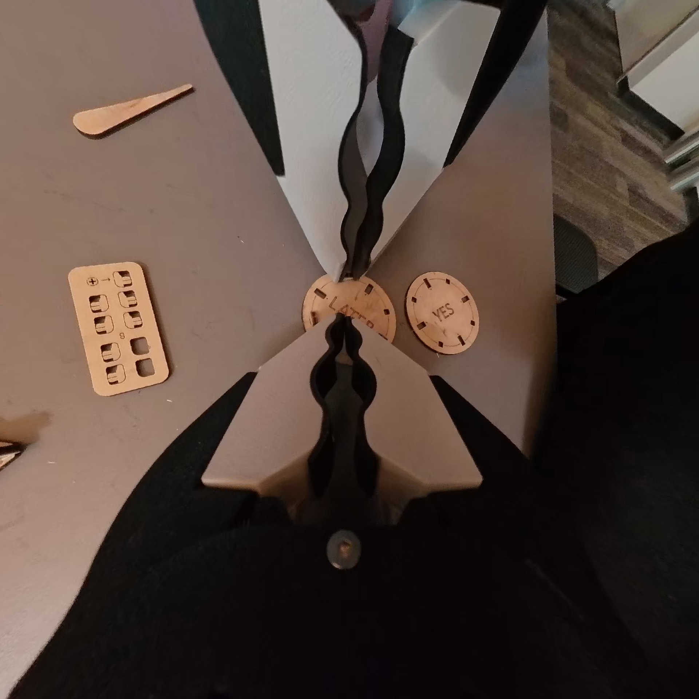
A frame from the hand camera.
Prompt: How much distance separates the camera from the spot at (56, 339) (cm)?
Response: approximately 11.2 centimetres

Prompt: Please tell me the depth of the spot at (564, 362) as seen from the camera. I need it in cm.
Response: approximately 20.6 centimetres

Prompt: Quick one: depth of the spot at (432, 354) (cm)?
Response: approximately 17.2 centimetres

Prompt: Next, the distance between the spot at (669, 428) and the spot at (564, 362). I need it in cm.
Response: approximately 7.6 centimetres

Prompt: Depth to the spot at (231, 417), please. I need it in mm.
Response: approximately 80 millimetres

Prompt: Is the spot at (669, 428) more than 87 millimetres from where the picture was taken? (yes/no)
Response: yes

